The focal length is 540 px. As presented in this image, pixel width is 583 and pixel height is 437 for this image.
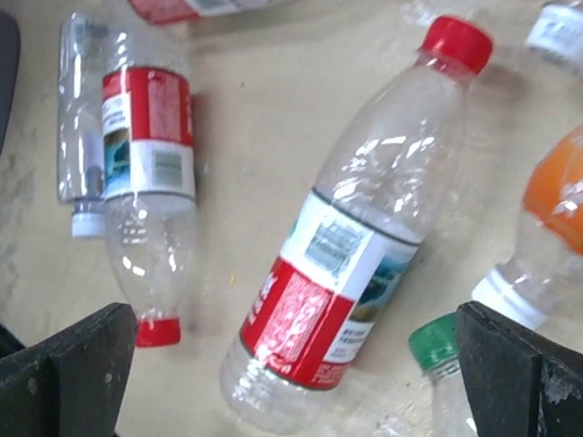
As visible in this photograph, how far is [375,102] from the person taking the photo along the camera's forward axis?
26.8 centimetres

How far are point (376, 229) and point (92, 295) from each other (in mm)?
319

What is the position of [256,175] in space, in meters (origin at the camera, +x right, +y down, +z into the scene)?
(-0.024, -0.029, 0.376)

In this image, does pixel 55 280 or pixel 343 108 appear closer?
pixel 343 108

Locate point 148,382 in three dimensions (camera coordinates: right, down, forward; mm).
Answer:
(-112, 129, 420)

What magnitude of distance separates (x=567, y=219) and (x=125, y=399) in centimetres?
36.8

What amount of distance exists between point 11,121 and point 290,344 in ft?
1.597

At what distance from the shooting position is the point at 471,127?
28.7cm

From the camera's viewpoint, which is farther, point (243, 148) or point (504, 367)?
point (243, 148)

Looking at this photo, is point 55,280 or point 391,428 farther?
point 55,280

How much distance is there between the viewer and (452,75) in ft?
0.845

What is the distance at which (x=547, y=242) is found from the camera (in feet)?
0.690

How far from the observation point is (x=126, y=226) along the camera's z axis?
0.364 m

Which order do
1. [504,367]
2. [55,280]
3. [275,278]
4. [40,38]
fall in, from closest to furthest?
[504,367]
[275,278]
[55,280]
[40,38]

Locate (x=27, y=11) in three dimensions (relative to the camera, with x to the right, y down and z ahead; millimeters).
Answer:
(-289, -225, 608)

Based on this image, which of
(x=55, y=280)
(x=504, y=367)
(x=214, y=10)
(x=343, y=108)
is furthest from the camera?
(x=55, y=280)

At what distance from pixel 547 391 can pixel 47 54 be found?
23.59 inches

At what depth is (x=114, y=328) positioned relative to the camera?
0.133 meters

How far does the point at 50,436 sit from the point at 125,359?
4.4 centimetres

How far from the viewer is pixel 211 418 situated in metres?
0.375

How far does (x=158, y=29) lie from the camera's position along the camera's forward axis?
403 millimetres

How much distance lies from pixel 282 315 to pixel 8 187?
0.454 meters

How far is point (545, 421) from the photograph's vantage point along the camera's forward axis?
0.093m
